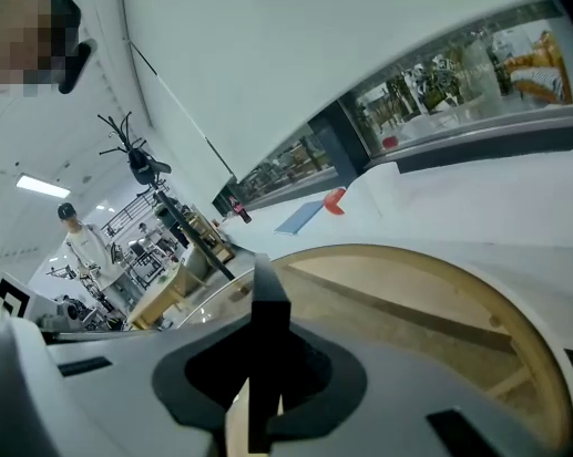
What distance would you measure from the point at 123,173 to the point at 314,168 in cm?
449.4

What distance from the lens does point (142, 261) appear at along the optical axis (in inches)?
161.98

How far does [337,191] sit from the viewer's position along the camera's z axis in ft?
1.61

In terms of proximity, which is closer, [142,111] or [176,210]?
[176,210]

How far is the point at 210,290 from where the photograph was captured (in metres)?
1.63

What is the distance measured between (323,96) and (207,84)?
649 millimetres

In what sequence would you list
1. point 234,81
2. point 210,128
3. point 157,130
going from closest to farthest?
point 234,81 < point 210,128 < point 157,130

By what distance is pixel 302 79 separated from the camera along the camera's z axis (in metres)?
0.39

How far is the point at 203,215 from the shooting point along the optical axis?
2.80 m

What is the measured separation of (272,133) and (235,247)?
199.3 centimetres

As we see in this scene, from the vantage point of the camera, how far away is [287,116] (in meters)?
0.52

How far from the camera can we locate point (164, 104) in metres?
1.17

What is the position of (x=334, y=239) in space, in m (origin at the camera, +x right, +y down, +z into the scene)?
(0.130, 0.030, 0.452)

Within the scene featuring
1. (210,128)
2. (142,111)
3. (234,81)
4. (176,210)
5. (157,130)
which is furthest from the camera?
(157,130)

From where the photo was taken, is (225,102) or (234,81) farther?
(225,102)

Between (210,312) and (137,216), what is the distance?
229.58 inches

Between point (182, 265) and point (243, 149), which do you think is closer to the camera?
point (243, 149)

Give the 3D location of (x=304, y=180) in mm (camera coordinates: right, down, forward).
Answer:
(107, -282, 978)

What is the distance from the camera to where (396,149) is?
519mm

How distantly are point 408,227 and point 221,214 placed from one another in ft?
9.30

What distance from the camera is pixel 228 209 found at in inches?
99.44

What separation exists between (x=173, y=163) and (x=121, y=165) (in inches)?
67.85

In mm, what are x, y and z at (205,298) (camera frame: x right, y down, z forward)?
(-824, 725, 1526)
